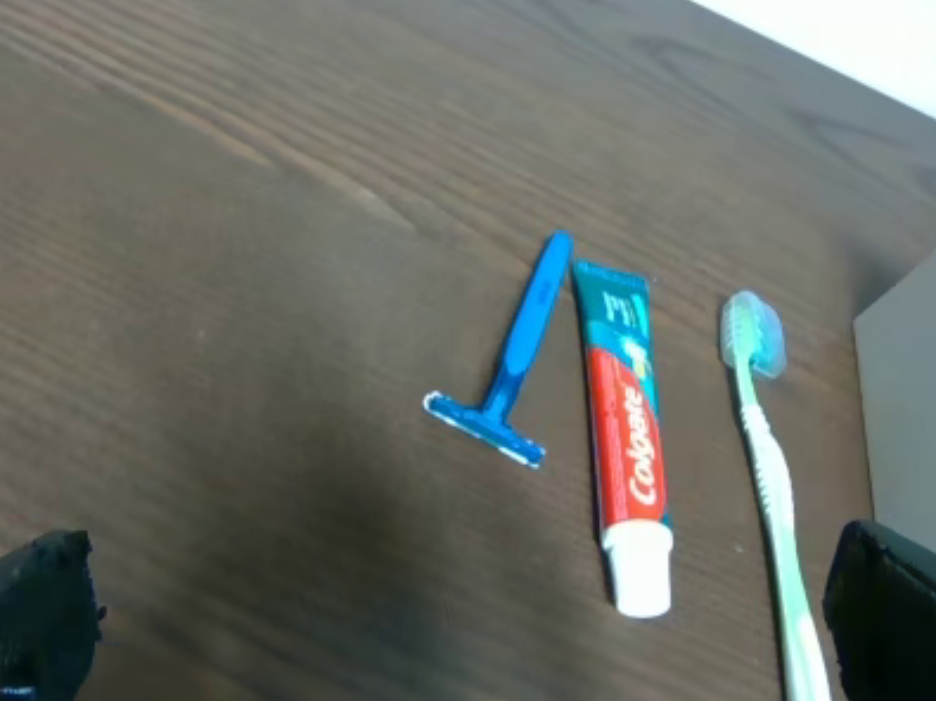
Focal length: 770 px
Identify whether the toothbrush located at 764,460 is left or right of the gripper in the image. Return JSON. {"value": "right"}
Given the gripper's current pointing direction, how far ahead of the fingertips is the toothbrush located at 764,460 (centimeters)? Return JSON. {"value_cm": 16.7}
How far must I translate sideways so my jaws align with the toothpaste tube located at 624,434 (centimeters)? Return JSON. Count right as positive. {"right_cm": 6.2}
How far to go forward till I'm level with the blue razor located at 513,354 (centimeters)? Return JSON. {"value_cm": 17.6}
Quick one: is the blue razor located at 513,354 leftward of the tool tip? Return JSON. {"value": false}
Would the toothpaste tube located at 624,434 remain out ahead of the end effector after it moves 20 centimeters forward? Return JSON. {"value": false}
